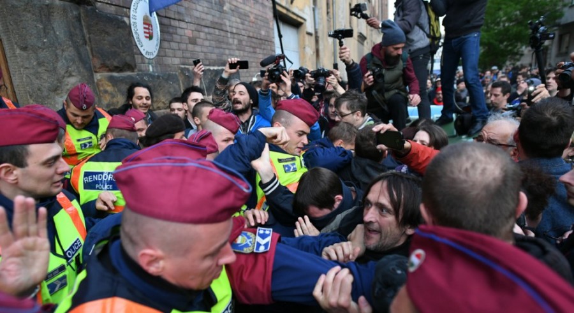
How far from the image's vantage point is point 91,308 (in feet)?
2.88

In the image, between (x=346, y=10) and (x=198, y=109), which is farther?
(x=346, y=10)

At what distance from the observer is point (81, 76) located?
4035 mm

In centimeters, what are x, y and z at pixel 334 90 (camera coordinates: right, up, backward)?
(69, 96, -489)

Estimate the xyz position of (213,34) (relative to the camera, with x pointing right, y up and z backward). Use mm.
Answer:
(-1518, 2546, -7004)

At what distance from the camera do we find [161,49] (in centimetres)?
551

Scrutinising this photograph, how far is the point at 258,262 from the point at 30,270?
2.43ft

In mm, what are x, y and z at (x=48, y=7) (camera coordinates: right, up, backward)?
(-2620, 1630, -3695)

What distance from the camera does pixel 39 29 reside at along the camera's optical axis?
3623mm

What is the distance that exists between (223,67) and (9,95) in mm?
4203

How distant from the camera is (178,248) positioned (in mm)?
934

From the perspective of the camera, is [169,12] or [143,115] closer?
[143,115]

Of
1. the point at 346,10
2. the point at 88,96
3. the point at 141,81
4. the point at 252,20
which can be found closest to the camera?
the point at 88,96

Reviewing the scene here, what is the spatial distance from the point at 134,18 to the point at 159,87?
101 centimetres

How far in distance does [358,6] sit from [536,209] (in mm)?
3505

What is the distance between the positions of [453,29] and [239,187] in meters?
4.03

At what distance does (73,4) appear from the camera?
3984 mm

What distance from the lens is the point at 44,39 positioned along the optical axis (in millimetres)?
3670

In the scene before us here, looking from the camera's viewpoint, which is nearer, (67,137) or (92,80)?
(67,137)

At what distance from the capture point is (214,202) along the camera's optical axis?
96cm

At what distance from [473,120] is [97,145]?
432 cm

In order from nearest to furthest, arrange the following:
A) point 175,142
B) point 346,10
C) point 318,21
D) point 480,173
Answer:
1. point 480,173
2. point 175,142
3. point 318,21
4. point 346,10

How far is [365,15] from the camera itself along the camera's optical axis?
4289 millimetres
